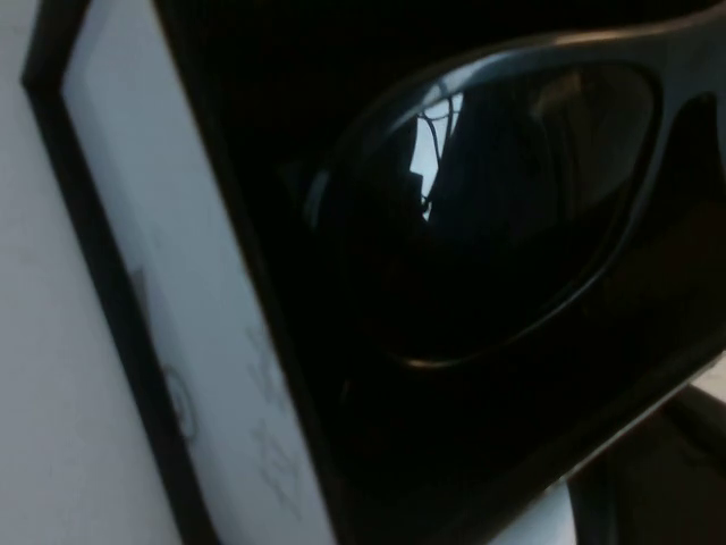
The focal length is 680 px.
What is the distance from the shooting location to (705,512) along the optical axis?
0.069m

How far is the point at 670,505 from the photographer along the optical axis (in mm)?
71

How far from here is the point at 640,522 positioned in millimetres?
65

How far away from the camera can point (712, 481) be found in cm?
8.0

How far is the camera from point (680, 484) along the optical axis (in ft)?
0.250

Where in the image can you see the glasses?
(511,204)

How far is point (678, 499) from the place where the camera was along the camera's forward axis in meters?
0.072

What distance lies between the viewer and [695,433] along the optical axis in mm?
89
